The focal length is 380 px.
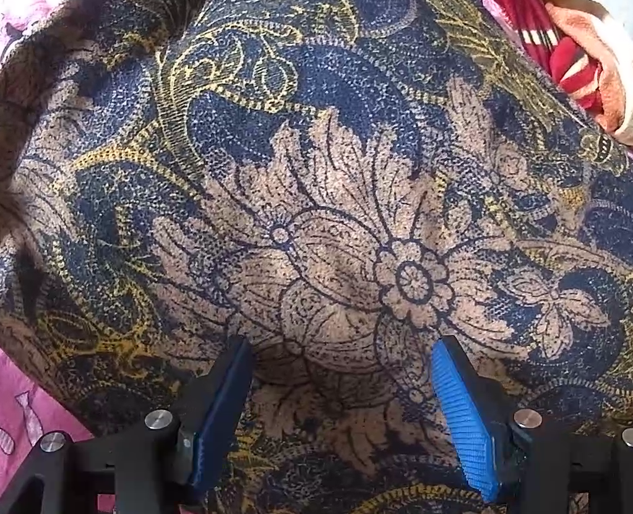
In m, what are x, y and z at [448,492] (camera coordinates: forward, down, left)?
(0.130, 0.098, -0.053)

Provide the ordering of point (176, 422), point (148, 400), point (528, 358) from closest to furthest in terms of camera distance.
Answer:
point (176, 422), point (148, 400), point (528, 358)

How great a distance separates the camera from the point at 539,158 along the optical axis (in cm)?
13.6

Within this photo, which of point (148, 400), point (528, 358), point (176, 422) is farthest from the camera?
point (528, 358)

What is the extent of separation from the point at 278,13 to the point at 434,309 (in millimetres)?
135

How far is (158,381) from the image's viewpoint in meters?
0.125

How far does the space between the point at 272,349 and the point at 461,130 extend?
107 millimetres

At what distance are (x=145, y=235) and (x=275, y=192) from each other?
0.163ft

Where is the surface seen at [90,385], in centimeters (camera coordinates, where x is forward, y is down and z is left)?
(10.9, 4.4, 7.7)

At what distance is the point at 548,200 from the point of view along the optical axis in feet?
0.431

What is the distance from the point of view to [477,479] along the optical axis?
0.225 feet

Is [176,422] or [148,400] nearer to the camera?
[176,422]

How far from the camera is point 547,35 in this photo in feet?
0.647

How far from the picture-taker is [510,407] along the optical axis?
7.9 cm

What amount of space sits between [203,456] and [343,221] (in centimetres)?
9.3

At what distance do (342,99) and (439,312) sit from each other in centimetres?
8.9

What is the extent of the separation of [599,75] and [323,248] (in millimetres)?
235

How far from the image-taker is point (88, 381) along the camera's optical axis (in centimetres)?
10.9

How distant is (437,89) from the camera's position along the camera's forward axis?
0.432 feet

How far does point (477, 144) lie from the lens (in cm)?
13.0

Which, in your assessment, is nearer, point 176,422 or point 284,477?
point 176,422

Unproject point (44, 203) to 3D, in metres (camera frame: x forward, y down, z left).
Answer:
(0.120, -0.020, 0.106)
